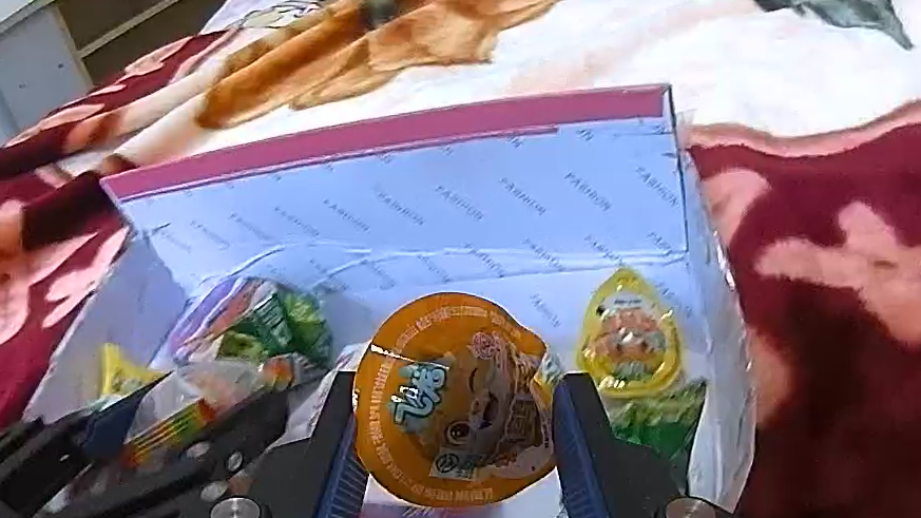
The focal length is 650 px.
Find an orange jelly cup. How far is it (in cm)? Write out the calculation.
Location: (457, 414)
Opposite edges: (455, 293), (455, 507)
Size in pixels = 507 − 293 = 214 px
True size ≈ 3.8 cm
Distance = focal length × true size ÷ size in pixels = 650 × 3.8 ÷ 214 = 11.5 cm
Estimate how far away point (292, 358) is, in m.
0.26
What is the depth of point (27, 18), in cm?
118.6
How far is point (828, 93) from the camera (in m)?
0.35
